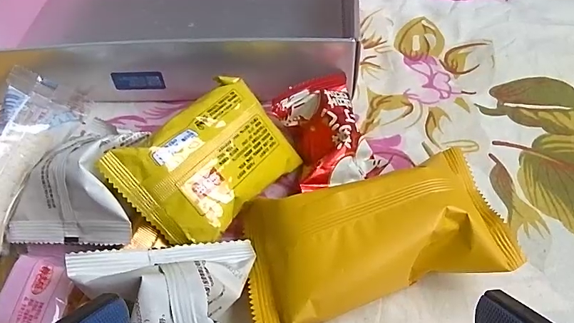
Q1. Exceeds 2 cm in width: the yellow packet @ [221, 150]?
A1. Yes

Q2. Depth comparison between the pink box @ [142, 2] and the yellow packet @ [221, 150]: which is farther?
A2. The pink box lies farther out.

